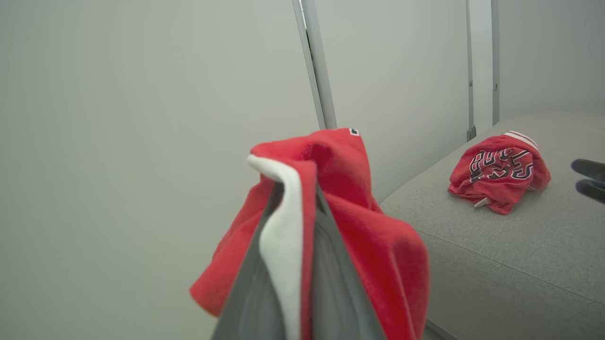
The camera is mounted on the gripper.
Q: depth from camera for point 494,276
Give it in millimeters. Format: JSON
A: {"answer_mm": 382}
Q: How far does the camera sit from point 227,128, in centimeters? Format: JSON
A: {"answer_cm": 60.8}
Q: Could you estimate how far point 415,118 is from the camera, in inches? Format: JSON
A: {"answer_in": 42.7}
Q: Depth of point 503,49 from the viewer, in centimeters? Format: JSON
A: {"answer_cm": 112.1}
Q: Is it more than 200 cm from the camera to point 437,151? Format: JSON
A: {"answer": false}
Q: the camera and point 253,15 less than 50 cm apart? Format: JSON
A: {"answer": false}
